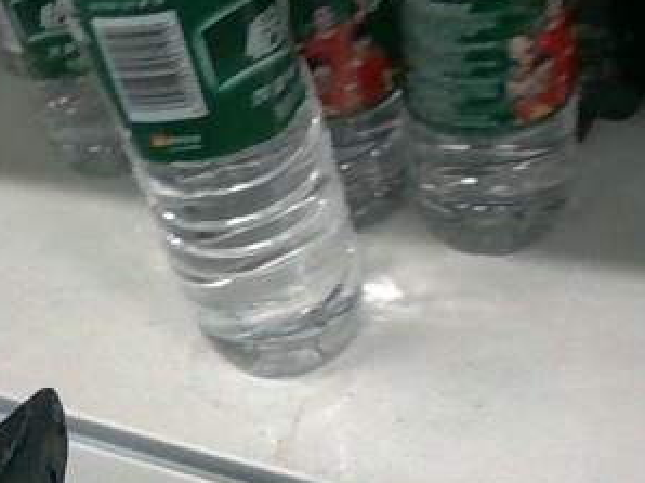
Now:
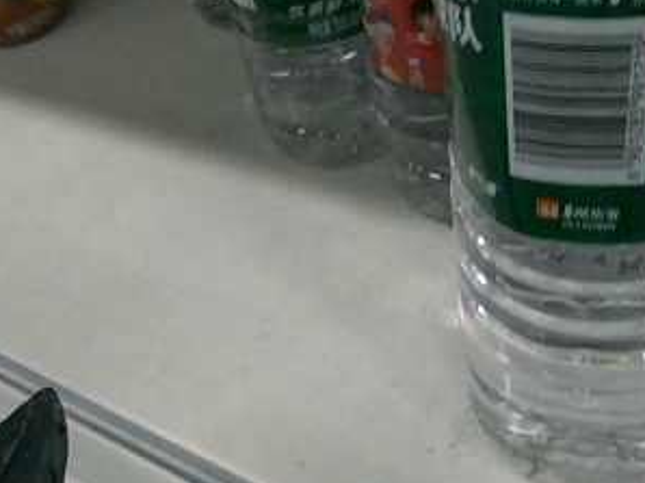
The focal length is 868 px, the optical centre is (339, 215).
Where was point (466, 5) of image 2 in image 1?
[75, 16]
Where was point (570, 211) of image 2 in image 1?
[172, 140]
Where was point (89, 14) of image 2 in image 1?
out of view
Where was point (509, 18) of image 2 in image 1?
[96, 21]
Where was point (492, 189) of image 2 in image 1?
[127, 133]
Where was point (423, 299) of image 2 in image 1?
hidden
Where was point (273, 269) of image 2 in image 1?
[62, 257]
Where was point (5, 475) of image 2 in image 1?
on the gripper
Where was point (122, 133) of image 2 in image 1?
out of view
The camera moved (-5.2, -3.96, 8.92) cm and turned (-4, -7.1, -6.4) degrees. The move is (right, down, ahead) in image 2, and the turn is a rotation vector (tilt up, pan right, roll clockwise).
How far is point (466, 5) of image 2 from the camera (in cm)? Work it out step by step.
In image 1: (75, 16)
Lens distortion: small
Without the rotation = (75, 16) rotated by (4, 7.1, 6.4) degrees = (211, -65)
Parallax in x = 211 - 466 = -255 px
Pixels from centre = 211 - 339 = -128 px
Depth = (focal length * move right - pixels from centre * move ahead) / parallax = (868 * (-5.2) - (-128) * 8.92) / (-255) = (-4513.6 - (-1141.76)) / (-255) = -3371.84 / (-255) = 13.2 cm
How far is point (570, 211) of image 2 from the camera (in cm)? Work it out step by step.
In image 1: (172, 140)
Lens distortion: small
Without the rotation = (172, 140) rotated by (4, 7.1, 6.4) degrees = (293, 68)
Parallax in x = 293 - 570 = -277 px
Pixels from centre = 293 - 339 = -46 px
Depth = (focal length * move right - pixels from centre * move ahead) / parallax = (868 * (-5.2) - (-46) * 8.92) / (-277) = (-4513.6 - (-410.32)) / (-277) = -4103.28 / (-277) = 14.8 cm
